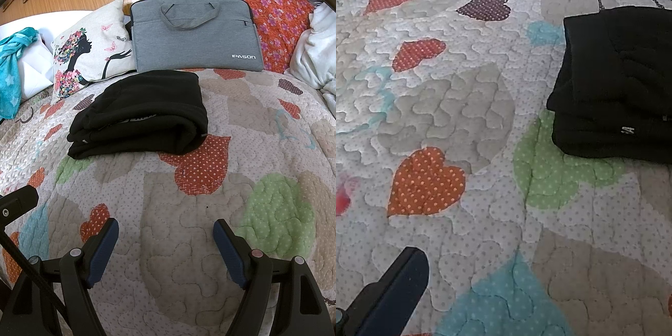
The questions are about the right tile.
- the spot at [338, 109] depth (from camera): 26.0 cm.
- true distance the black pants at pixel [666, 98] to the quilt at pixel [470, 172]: 13.8 cm.
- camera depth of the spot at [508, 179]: 20.5 cm.
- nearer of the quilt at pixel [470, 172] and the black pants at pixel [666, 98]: The black pants.
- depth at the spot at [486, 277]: 16.4 cm.
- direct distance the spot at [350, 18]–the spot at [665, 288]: 47.2 cm.
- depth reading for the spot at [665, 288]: 14.8 cm.
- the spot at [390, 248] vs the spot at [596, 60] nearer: The spot at [390, 248].
